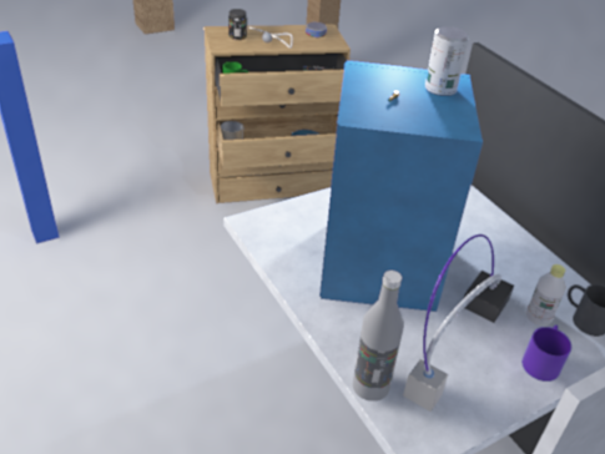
| closest between the mug located at <593, 314> and the bottle located at <379, 343> | the bottle |
| nearer to lens (point <492, 85> / the can located at <447, 60>) | the can located at <447, 60> |
| line length the bottle located at <379, 343> to the can located at <447, 60> | 1.8ft |
| point <425, 359> camera range | 4.0ft |
| camera depth of point <358, 221> | 4.4ft |
| point <218, 417> or point <412, 86> in front | point <412, 86> |
| point <382, 74> depth estimate | 4.5ft |
